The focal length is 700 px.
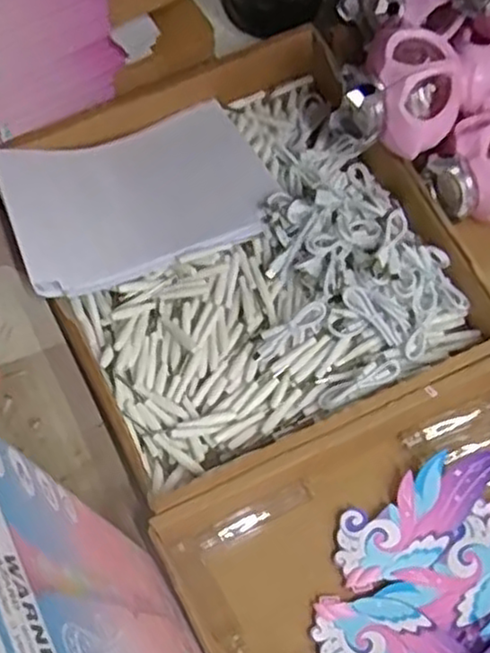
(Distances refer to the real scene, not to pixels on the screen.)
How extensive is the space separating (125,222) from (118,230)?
0.013m

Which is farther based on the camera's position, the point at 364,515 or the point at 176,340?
the point at 176,340

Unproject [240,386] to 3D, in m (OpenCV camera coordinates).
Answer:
(-0.004, 0.055, 0.624)

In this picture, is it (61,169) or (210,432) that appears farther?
(61,169)

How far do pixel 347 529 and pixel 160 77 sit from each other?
469 mm

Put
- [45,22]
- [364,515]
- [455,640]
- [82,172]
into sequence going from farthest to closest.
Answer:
[82,172] > [45,22] > [364,515] > [455,640]

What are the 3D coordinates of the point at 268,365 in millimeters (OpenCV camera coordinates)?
(21, 37, 628)

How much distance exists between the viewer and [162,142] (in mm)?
728

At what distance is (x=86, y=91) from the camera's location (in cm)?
70.6

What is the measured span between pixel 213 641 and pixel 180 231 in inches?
14.12

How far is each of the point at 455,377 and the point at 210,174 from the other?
0.293 m

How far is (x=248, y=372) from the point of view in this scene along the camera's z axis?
629 millimetres

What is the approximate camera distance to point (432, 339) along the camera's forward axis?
64.7 cm

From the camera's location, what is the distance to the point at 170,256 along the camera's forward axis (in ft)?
2.132

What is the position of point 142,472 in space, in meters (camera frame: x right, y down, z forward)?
(-0.085, 0.121, 0.567)

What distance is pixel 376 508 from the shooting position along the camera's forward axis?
0.578 m

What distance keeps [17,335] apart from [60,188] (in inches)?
5.55

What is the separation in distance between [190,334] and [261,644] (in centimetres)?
27.7

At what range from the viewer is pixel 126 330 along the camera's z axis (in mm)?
635

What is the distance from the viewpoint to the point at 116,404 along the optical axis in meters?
0.591

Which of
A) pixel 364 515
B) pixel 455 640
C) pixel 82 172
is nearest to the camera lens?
pixel 455 640

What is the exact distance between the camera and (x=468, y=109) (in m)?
0.700
